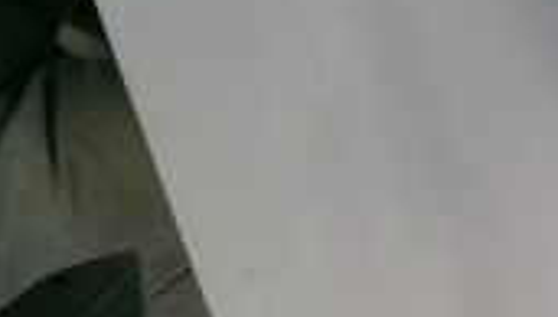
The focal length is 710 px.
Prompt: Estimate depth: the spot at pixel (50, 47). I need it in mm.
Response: 449 mm

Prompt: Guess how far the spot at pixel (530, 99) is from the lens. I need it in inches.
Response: 9.1 in

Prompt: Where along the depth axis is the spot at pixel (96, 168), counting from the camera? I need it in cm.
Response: 37.1 cm

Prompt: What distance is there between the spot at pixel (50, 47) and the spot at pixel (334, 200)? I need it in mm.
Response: 263 mm

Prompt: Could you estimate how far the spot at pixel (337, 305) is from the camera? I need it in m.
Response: 0.246 m

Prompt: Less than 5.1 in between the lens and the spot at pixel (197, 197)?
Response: no

